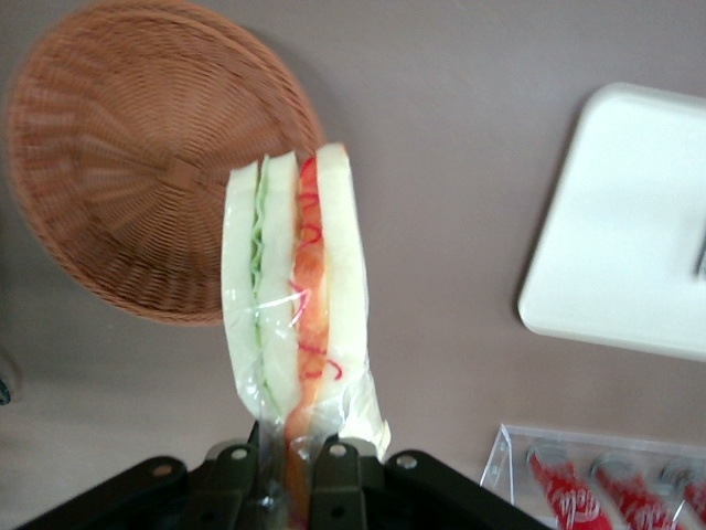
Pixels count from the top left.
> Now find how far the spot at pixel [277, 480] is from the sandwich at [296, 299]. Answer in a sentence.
The vector from the sandwich at [296, 299] to the spot at pixel [277, 480] has a length of 51 mm.
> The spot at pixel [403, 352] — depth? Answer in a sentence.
Along the camera's viewing axis, the spot at pixel [403, 352] is 521 mm out.
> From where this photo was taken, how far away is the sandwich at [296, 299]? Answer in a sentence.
Seen from the camera, the sandwich at [296, 299] lies at a depth of 124 mm.
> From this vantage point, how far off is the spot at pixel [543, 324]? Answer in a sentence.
The z-distance from the camera to the spot at pixel [543, 324] is 508 mm.
